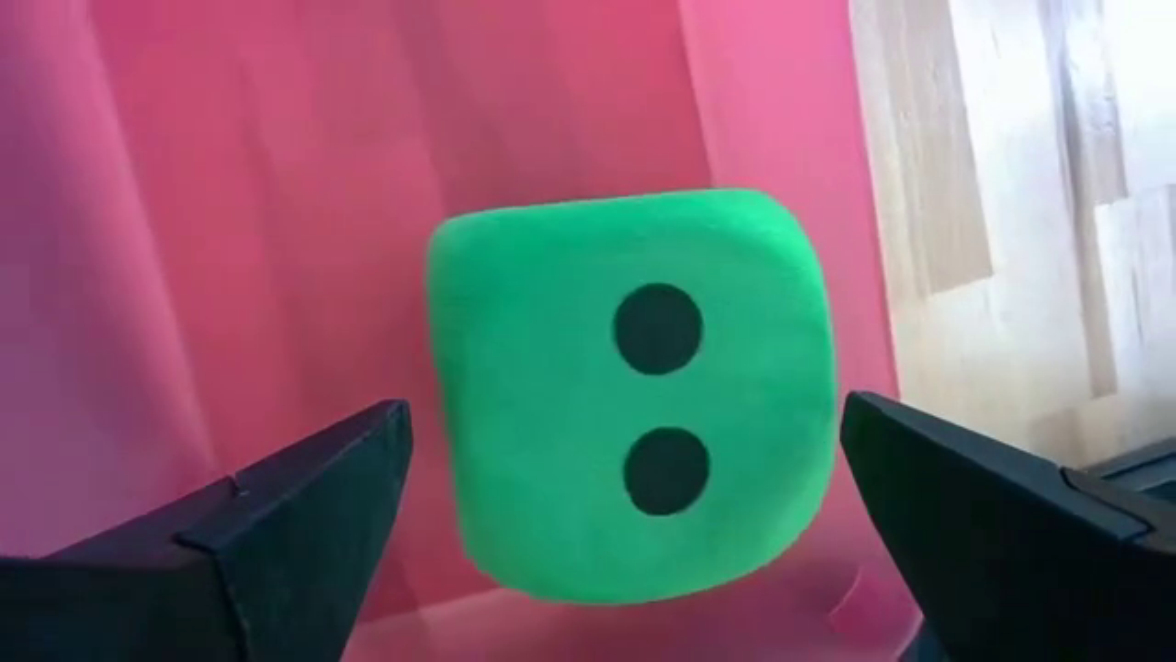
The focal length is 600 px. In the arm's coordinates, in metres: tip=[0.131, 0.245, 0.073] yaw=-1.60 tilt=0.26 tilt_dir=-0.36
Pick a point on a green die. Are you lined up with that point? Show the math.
Green die: pixel (631, 309)
Spot straight below the gripper: (642, 429)
Offset right in the image ~ -0.003 m
Offset up in the image ~ 0.022 m
Image right, in the arm's axes = (cos(yaw), sin(yaw)) = (cos(-1.60), sin(-1.60)) = (-0.029, -1.000)
Image up, in the arm's axes = (-sin(yaw), cos(yaw)) = (1.000, -0.029)
Move = offset right * image right + offset up * image up = -0.003 * (-0.029, -1.000) + 0.022 * (1.000, -0.029) = (0.022, 0.002) m
New position = tip + move = (0.131, 0.245) + (0.022, 0.002) = (0.153, 0.247) m
Length of the move = sqrt(0.022**2 + 0.002**2) = 0.022 m
Lined up (within 0.02 m)? 0.022 >= 0.02, so no
